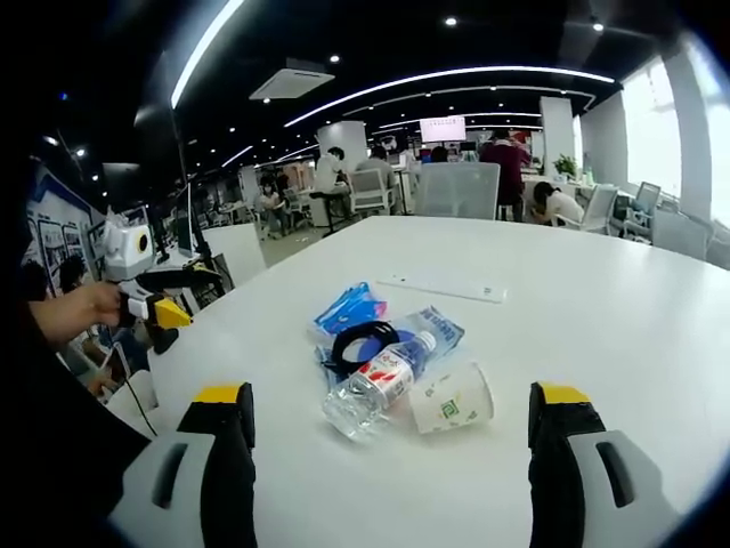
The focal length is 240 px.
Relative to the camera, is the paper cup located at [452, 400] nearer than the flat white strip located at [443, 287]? Yes
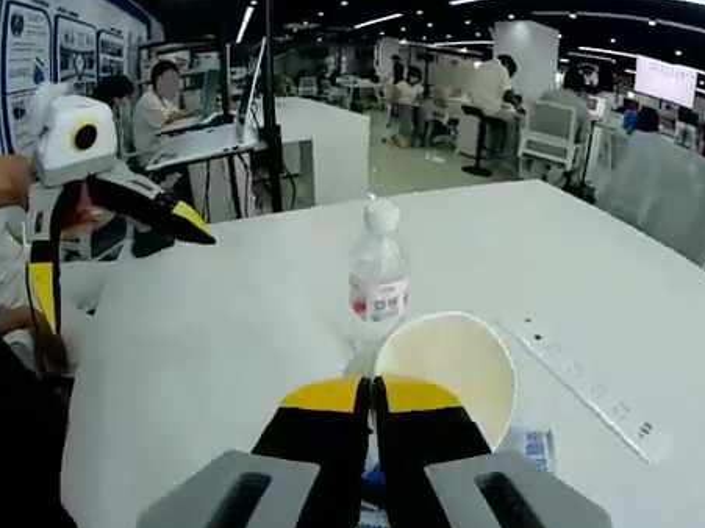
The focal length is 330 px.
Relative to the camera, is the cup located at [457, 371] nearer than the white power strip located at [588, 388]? Yes
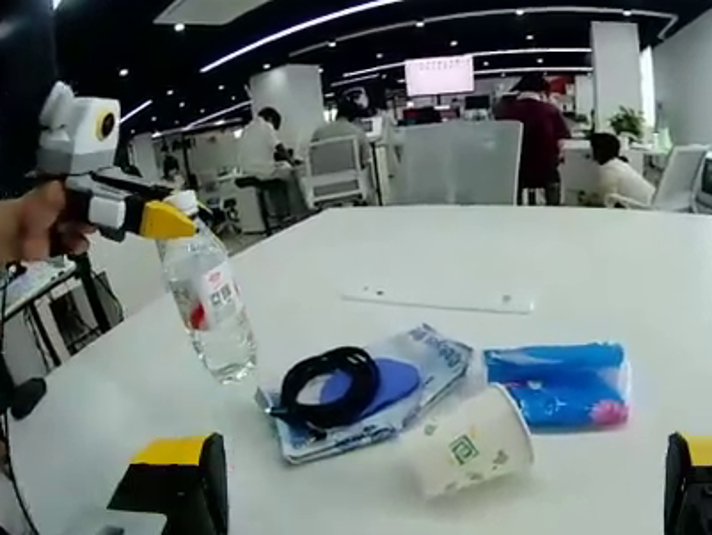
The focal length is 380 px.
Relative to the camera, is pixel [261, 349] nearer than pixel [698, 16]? Yes
